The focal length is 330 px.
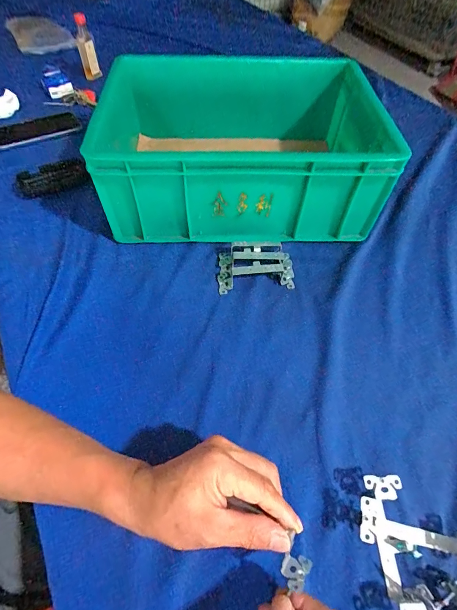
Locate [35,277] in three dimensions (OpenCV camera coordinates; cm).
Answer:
(-26.6, -3.8, 46.1)

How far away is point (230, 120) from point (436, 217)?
1.367 ft

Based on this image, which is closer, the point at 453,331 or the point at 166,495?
the point at 166,495

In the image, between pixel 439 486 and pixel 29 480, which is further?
pixel 439 486

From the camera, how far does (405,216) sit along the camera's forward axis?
1.814ft

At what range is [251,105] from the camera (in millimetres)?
628

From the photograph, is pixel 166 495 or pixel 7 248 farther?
pixel 7 248

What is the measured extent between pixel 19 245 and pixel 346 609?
57.3 centimetres

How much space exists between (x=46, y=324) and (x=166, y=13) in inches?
54.88

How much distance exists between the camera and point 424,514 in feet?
1.035

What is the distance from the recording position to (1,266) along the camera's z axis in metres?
0.459

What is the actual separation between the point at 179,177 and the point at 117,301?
0.182m

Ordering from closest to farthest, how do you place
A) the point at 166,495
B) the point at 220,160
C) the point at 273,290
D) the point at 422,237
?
1. the point at 166,495
2. the point at 220,160
3. the point at 273,290
4. the point at 422,237

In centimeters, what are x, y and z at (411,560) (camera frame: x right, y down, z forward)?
(16.0, 22.3, 29.2)

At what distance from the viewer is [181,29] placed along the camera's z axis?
4.133 ft

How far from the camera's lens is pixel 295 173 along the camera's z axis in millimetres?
426

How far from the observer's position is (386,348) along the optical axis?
41.2 centimetres

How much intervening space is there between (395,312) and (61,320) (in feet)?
1.438

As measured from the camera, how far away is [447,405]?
374 millimetres

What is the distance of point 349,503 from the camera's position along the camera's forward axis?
31.7 centimetres

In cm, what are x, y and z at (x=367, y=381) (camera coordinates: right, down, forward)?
(16.2, 8.9, 38.7)

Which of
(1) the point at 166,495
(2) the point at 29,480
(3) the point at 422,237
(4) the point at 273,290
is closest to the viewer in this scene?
(1) the point at 166,495
